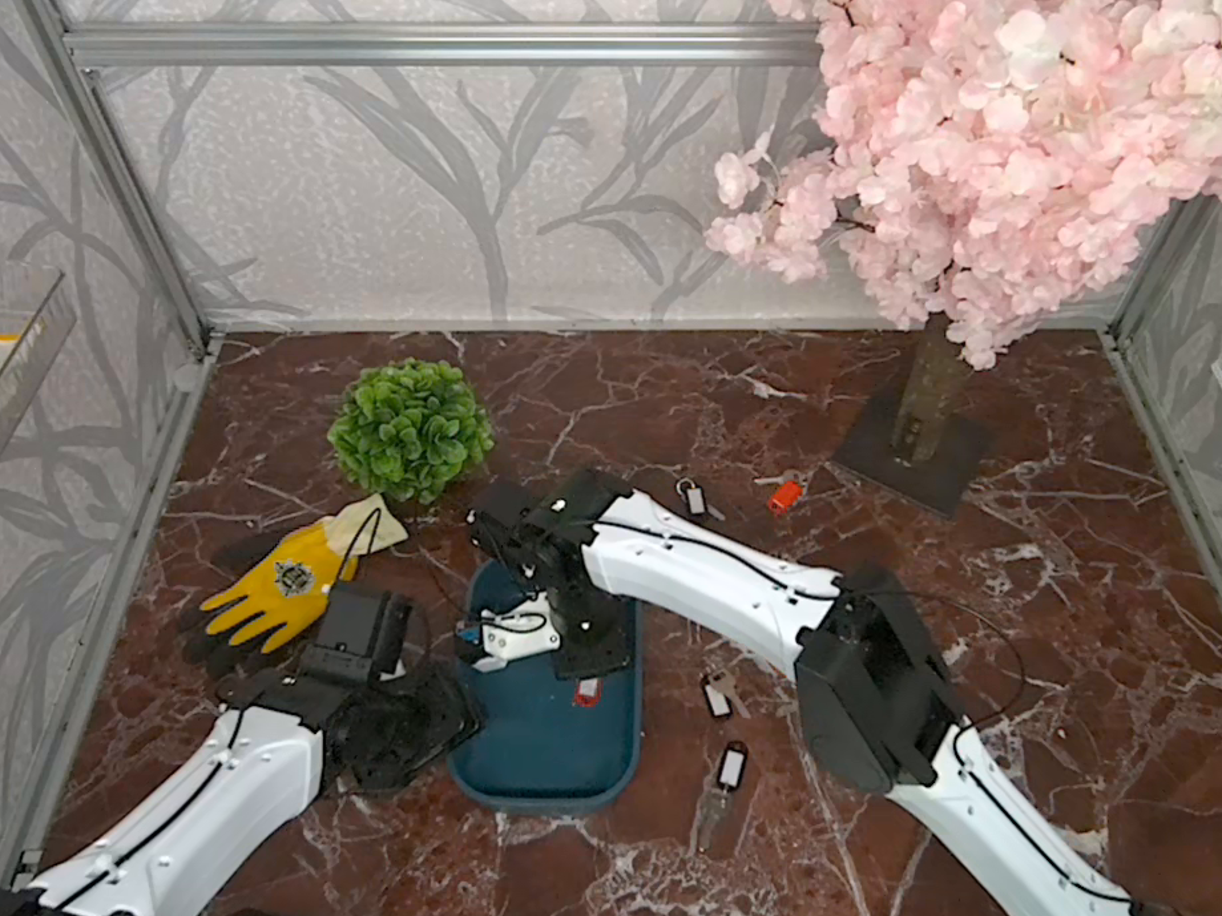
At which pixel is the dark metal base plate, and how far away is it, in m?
(944, 479), 1.084 m
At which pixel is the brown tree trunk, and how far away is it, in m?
(916, 432), 1.054 m
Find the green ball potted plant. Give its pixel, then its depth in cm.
(414, 430), 95.7 cm
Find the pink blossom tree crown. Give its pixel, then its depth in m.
(987, 161), 0.670 m
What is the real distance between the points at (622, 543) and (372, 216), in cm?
63.6
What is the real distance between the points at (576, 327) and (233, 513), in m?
0.465
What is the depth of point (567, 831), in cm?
84.9
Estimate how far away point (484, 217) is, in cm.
115.2
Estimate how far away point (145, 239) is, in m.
1.116
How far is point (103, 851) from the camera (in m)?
0.476
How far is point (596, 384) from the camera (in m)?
1.180
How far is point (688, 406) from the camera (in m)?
1.158
